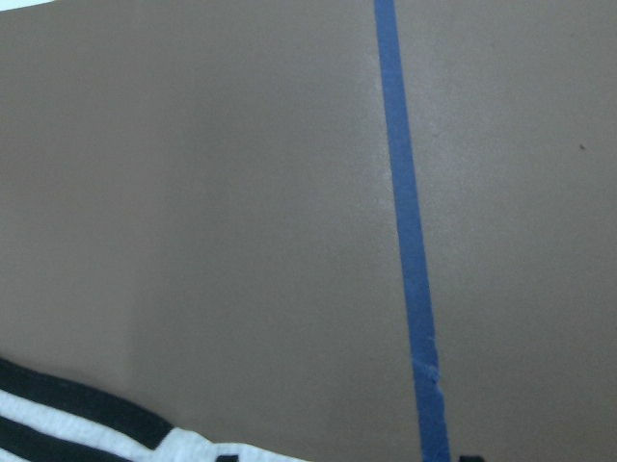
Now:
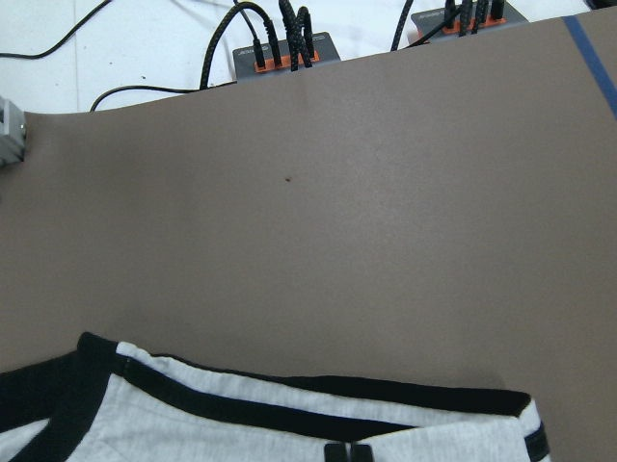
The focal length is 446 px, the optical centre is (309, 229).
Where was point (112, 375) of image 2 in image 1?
out of view
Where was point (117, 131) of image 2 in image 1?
out of view
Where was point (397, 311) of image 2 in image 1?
[44, 278]
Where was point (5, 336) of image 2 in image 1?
out of view
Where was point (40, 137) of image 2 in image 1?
out of view
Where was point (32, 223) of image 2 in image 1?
out of view
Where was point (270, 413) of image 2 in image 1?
out of view
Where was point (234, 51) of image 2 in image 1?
out of view
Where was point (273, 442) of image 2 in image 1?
out of view
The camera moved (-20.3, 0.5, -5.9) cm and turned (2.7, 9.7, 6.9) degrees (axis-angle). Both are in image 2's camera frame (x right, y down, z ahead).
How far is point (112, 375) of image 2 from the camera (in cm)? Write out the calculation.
Same point in image 1: out of view, so can't triangulate
Depth by eye ~ 22.9 cm
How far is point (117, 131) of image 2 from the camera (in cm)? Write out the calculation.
Same point in image 1: out of view, so can't triangulate
Depth by eye ~ 29.1 cm
